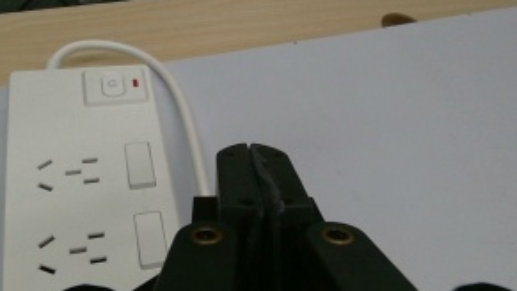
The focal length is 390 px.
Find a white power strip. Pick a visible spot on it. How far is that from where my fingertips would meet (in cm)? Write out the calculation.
Where the fingertips would meet: pixel (257, 196), depth ≈ 11.2 cm
White power strip: pixel (93, 224), depth ≈ 19.7 cm
Forward = object depth - fingertip depth = 19.7 - 11.2 = 8.5 cm
Right of the fingertips ≈ -7.6 cm
Down from the fingertips ≈ 2.0 cm
Distance = √(forward² + right² + down²) = √(8.5² + (-7.6)² + 2.0²) = 11.6 cm
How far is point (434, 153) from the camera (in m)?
0.291
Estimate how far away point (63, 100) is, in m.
0.233
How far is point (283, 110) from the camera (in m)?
0.288
